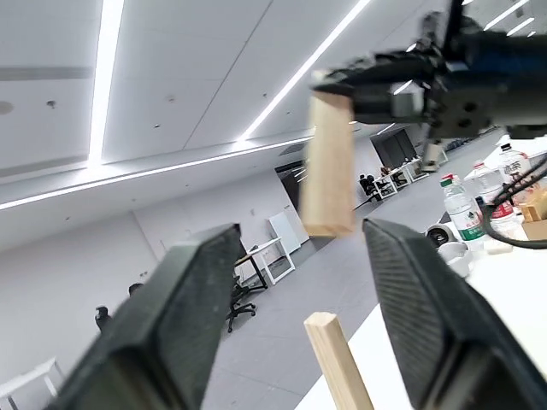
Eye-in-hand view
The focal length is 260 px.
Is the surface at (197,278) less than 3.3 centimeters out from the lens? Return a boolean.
false
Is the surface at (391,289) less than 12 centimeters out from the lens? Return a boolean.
true
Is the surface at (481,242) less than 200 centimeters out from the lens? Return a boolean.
true
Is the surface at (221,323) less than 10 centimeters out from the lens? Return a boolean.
true
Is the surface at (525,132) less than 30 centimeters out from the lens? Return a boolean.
true
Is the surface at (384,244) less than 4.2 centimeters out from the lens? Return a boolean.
false
